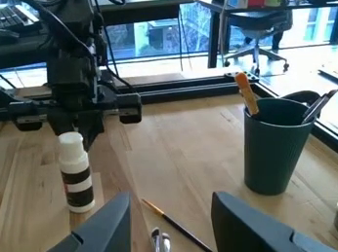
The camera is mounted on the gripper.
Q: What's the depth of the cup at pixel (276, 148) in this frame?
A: 36.2 cm.
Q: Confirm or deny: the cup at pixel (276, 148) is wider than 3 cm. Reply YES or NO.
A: YES.
